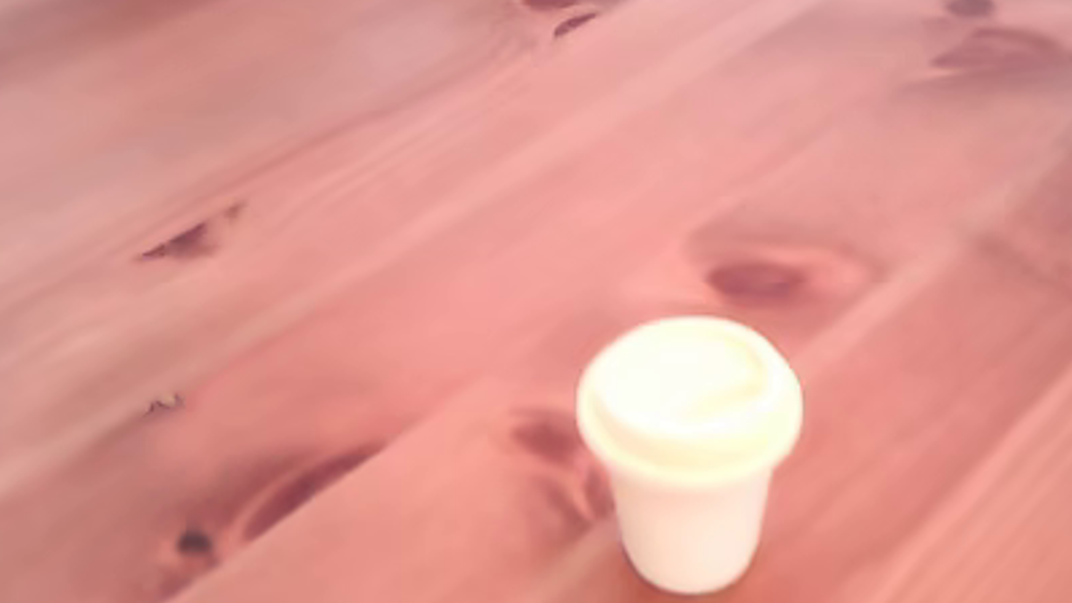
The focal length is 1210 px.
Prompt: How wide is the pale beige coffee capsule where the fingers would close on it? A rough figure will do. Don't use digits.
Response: three centimetres

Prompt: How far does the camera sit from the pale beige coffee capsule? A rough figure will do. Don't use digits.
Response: nineteen centimetres

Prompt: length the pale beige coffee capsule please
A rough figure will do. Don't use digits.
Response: five centimetres

